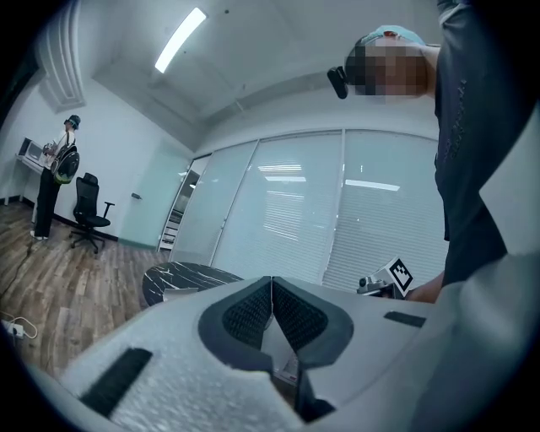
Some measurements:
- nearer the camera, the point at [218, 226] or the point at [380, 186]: the point at [380, 186]
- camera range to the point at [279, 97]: 1.9 m
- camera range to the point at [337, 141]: 1.1 m
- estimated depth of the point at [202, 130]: 2.9 m
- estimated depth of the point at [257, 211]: 1.3 m
